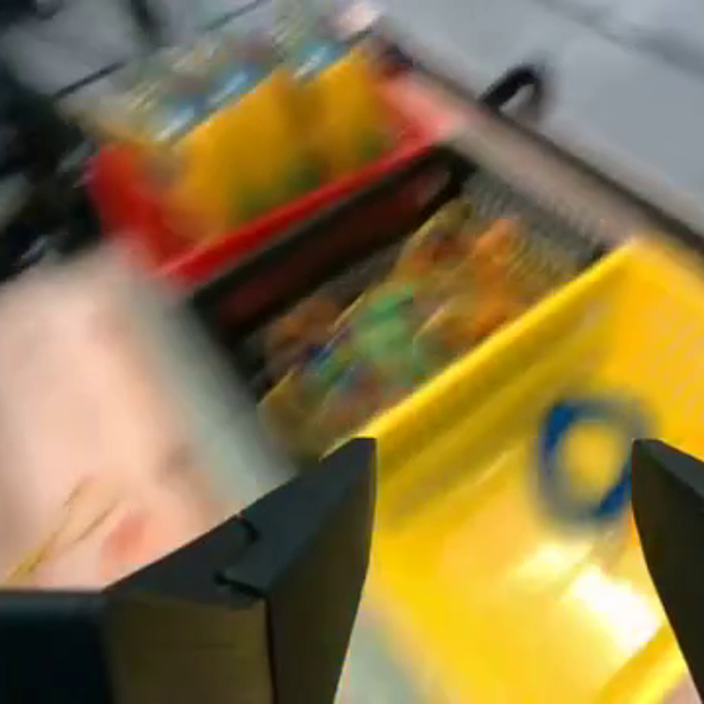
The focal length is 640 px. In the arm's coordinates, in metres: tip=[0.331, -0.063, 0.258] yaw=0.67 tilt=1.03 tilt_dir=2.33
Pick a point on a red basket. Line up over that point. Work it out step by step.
Red basket: pixel (128, 202)
Spot straight below the gripper: (534, 653)
Gap right in the picture ≈ -0.179 m
Gap up in the picture ≈ 0.197 m
Picture right, in the arm's axes = (cos(yaw), sin(yaw)) = (cos(0.67), sin(0.67)) = (0.784, 0.621)
Picture up, in the arm's axes = (-sin(yaw), cos(yaw)) = (-0.621, 0.784)
Move = gap right * picture right + gap up * picture up = -0.179 * (0.784, 0.621) + 0.197 * (-0.621, 0.784) = (-0.263, 0.043) m
Target = tip + move = (0.331, -0.063) + (-0.263, 0.043) = (0.068, -0.020) m
Length of the move = sqrt((-0.263)^2 + 0.043^2) = 0.266 m
Already lined up (within 0.02 m)? 0.266 >= 0.02, so no
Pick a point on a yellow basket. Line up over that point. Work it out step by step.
Yellow basket: pixel (515, 597)
Spot straight below the gripper: (534, 653)
Gap right in the picture ≈ -0.005 m
Gap up in the picture ≈ 0.019 m
Picture right, in the arm's axes = (cos(yaw), sin(yaw)) = (cos(0.67), sin(0.67)) = (0.784, 0.621)
Picture up, in the arm's axes = (-sin(yaw), cos(yaw)) = (-0.621, 0.784)
Move = gap right * picture right + gap up * picture up = -0.005 * (0.784, 0.621) + 0.019 * (-0.621, 0.784) = (-0.016, 0.012) m
Target = tip + move = (0.331, -0.063) + (-0.016, 0.012) = (0.315, -0.051) m
Length of the move = sqrt((-0.016)^2 + 0.012^2) = 0.02000 m
Already lined up (within 0.02 m)? 0.02000 >= 0.02, so no
